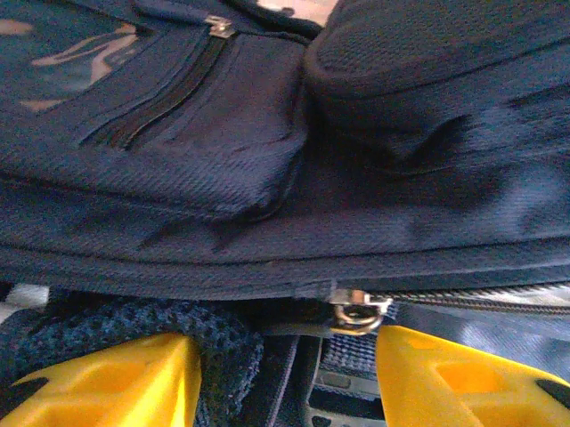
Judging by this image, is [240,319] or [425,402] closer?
[425,402]

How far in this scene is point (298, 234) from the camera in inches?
2.90

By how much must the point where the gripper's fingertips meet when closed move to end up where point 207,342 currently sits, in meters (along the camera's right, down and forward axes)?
(-0.020, -0.004, -0.010)

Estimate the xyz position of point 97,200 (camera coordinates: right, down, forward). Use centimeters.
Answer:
(-3.7, -0.3, 7.1)

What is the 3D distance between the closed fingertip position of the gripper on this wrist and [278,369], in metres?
0.008

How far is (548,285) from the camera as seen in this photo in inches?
2.72

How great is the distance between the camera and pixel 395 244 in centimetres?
7.0

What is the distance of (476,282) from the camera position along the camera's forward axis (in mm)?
72

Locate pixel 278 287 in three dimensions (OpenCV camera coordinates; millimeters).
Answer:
(-1, 14, 70)

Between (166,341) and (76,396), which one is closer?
(76,396)

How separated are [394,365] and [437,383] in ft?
0.061

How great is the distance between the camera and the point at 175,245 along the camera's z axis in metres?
0.072

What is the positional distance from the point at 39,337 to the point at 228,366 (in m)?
0.042

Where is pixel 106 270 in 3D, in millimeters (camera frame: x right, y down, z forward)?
(-36, 11, 71)

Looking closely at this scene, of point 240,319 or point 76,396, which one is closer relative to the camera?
point 76,396

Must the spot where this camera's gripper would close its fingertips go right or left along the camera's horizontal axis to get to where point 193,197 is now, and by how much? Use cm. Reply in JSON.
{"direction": "left", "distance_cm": 2.0}

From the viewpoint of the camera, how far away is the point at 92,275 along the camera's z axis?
0.071 m

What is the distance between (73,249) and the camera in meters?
0.070

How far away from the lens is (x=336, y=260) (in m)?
0.072

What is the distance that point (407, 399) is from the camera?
0.072m

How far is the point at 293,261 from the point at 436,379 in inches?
1.35

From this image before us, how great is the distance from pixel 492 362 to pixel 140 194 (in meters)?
0.078

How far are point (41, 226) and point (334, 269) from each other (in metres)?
0.059
